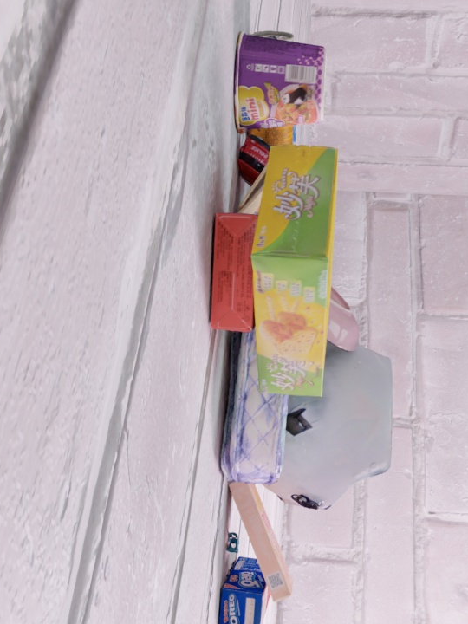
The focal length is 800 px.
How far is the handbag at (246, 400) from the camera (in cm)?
94.5
